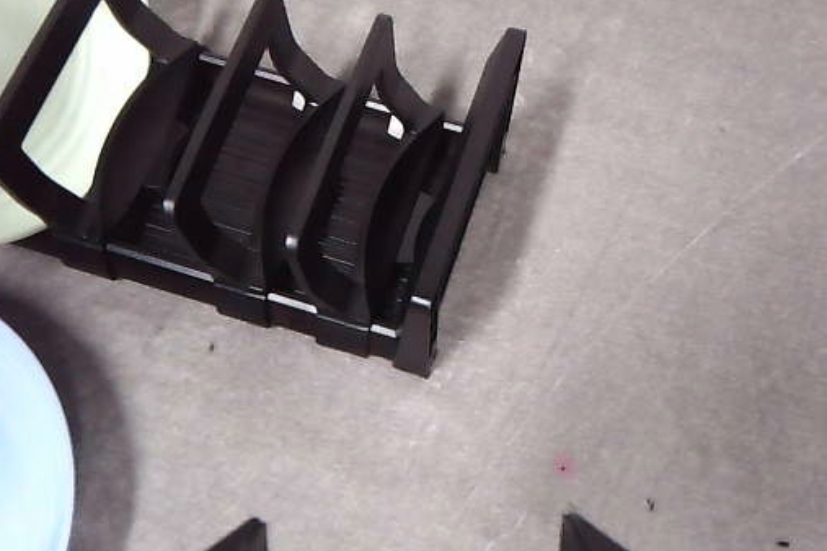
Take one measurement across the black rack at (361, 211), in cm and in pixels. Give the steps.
True size ~ 17.0 cm
Edges: (21, 62), (474, 203)
Apparent size = sqrt((474 - 21)**2 + (203 - 62)**2) = 474 px
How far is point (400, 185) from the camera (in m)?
0.32
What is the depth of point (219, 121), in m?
0.27
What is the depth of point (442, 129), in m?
0.33
